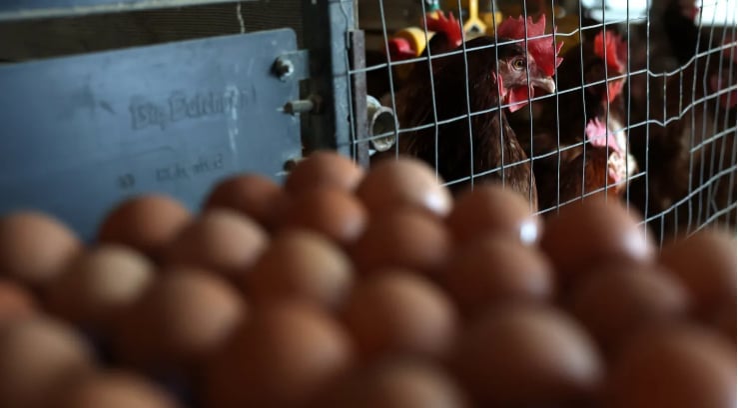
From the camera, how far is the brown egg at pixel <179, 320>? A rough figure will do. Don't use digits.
four hundred nine millimetres

